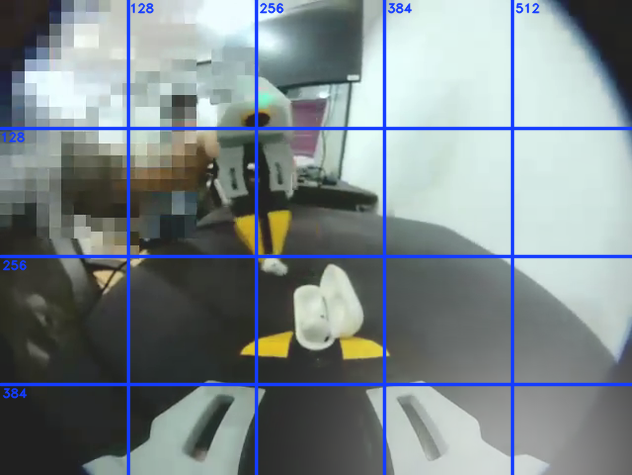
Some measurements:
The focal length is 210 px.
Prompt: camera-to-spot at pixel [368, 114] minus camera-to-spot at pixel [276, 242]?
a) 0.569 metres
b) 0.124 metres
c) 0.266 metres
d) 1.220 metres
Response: d

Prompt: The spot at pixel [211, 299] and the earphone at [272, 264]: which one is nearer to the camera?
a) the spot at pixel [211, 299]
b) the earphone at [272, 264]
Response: a

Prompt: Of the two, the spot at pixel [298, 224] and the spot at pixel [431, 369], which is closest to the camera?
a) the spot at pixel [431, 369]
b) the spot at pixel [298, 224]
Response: a

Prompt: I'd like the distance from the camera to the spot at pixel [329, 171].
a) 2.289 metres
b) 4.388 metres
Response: a

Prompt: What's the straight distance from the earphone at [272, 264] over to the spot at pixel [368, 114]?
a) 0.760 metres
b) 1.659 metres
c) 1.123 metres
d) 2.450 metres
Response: b

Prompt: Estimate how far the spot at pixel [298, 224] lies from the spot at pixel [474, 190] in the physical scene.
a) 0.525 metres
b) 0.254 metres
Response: a

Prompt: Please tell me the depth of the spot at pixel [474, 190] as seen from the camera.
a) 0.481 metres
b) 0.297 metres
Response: a

